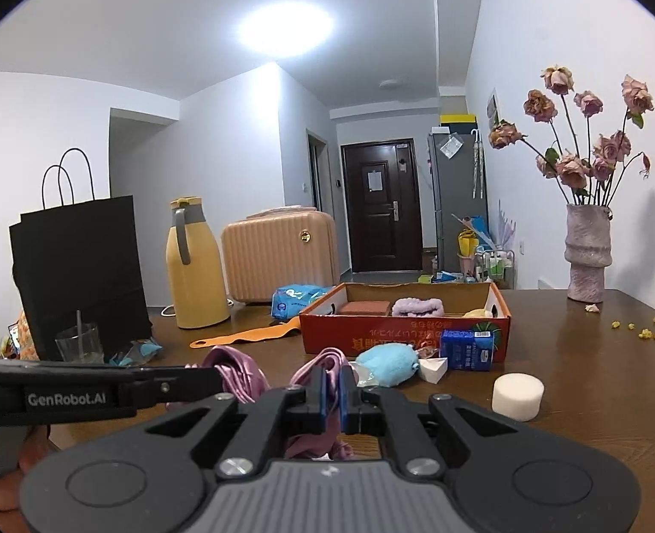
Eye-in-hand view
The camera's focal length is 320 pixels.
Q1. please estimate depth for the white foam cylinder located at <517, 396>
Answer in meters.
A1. 0.268 m

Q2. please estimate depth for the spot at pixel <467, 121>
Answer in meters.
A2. 2.904 m

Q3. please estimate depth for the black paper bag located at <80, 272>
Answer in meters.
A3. 0.451 m

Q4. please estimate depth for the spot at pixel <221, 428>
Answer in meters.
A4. 0.074 m

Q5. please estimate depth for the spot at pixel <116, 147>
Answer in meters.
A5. 3.649 m

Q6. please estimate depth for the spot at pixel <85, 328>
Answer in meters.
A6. 0.419 m

